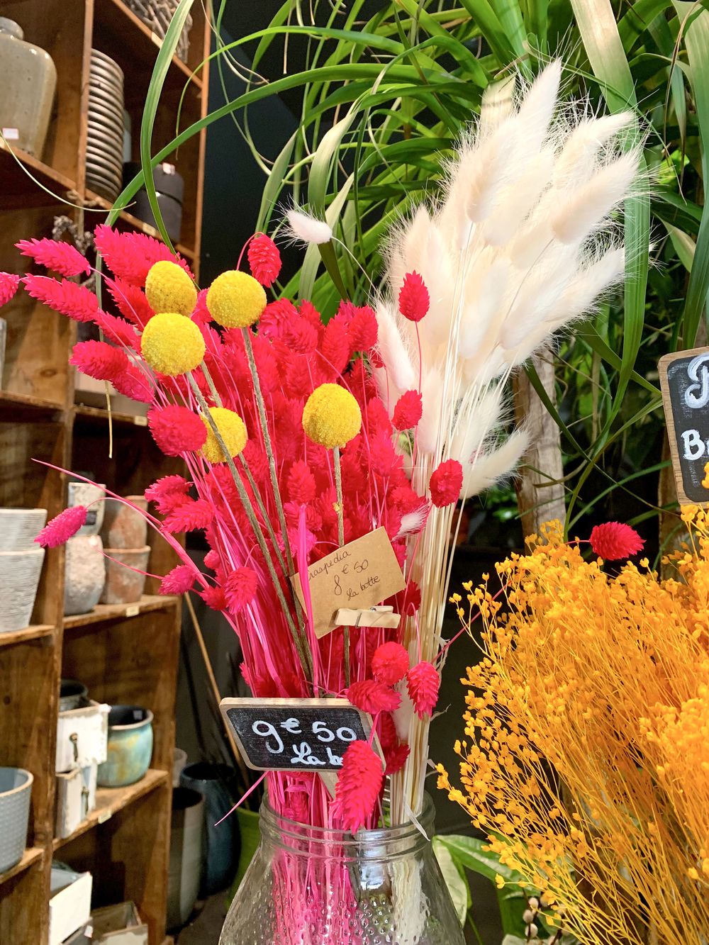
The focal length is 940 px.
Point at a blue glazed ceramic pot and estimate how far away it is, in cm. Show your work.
Pixel: (214, 812)
Edges: (211, 763), (223, 888)
Size in pixels = √((223 − 211)² + (888 − 763)²) = 126 px
Real size ≈ 19.8 cm
Distance from the camera = focal length × real size ÷ size in pixels = 940 × 19.8 ÷ 126 = 147.7 cm
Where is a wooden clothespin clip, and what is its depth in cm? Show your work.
Pixel: (368, 617)
Edges: (335, 617), (400, 617)
Size in pixels = 400 − 335 = 65 px
Real size ≈ 4.0 cm
Distance from the camera = focal length × real size ÷ size in pixels = 940 × 4.0 ÷ 65 = 57.8 cm
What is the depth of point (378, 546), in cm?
58.6
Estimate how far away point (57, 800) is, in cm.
112.1
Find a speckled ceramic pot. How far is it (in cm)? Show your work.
Pixel: (127, 746)
Edges: (118, 786), (136, 706)
Size in pixels = √((136 − 118)² + (786 − 706)²) = 82 px
Real size ≈ 11.1 cm
Distance from the camera = focal length × real size ÷ size in pixels = 940 × 11.1 ÷ 82 = 127.2 cm
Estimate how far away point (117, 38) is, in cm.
128.3
